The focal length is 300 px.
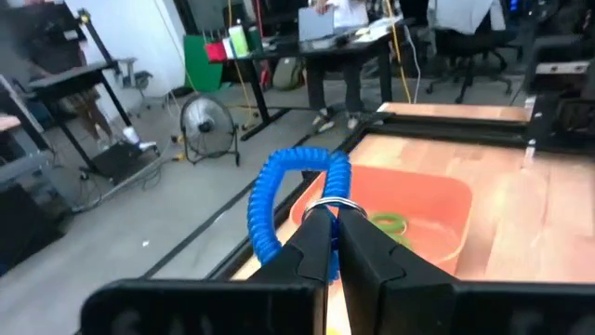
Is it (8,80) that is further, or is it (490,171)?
(8,80)

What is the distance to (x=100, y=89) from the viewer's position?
329.5cm

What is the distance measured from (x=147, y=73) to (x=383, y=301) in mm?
5412

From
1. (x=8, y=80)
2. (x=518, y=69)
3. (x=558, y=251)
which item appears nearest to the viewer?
(x=558, y=251)

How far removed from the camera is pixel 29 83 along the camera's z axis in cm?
252.8

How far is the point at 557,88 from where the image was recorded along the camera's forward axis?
1.176ft

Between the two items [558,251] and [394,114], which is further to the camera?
[394,114]

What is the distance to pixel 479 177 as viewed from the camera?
1.609 ft

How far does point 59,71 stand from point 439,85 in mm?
3681

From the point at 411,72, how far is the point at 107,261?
3.040 m

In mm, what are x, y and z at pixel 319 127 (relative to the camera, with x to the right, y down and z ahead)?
(181, -416, 2882)

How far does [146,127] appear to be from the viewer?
12.932 ft

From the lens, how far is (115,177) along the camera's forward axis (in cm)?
285.4

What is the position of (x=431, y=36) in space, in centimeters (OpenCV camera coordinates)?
(129.4, -131.6, 293.9)

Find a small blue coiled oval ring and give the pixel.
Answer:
[296,199]

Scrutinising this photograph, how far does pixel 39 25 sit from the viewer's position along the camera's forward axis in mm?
2625

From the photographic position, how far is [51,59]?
2707 millimetres

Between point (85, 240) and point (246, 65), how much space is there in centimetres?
206.9
